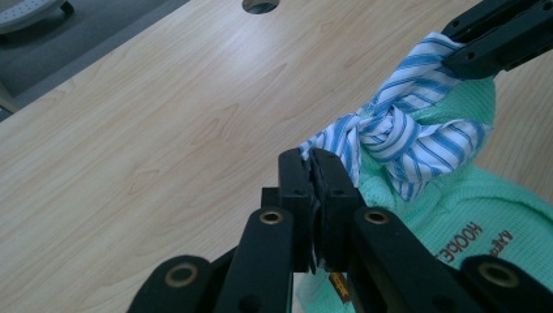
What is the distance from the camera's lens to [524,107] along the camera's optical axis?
251 mm

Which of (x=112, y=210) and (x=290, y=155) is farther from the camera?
(x=112, y=210)

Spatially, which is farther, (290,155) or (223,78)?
(223,78)

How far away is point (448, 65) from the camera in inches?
5.14

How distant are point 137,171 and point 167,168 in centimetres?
2.9

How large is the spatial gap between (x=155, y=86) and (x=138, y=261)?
0.600 feet

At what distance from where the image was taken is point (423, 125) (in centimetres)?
14.1

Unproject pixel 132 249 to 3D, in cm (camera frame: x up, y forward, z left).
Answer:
(-7.4, 22.4, 11.5)

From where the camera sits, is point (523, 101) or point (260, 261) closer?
point (260, 261)

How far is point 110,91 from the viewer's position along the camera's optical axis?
31.1cm

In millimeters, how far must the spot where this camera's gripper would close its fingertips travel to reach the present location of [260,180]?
132

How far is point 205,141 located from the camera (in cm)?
26.7

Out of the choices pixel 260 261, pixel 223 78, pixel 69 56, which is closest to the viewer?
pixel 260 261

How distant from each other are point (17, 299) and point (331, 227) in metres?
0.27

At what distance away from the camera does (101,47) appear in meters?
1.20

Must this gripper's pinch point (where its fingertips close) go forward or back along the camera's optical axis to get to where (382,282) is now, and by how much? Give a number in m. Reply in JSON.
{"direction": "back", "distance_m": 0.058}

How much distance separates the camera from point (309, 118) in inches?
10.54

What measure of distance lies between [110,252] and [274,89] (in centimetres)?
20.6

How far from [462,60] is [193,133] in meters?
0.22

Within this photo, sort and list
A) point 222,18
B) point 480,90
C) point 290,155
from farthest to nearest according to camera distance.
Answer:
1. point 222,18
2. point 480,90
3. point 290,155

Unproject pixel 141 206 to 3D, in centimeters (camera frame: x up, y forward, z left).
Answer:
(-4.3, 24.1, 11.6)

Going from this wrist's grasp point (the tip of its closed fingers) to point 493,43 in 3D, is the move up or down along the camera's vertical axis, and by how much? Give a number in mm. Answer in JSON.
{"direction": "up", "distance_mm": 55}

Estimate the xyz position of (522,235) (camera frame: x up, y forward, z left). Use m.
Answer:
(-0.055, 0.195, -0.171)

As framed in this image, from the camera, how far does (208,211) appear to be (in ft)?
0.77

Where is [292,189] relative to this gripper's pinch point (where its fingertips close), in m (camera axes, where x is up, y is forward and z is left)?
(-0.002, -0.031, 0.005)

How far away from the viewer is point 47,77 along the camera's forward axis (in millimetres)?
1139

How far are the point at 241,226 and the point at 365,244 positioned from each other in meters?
0.17
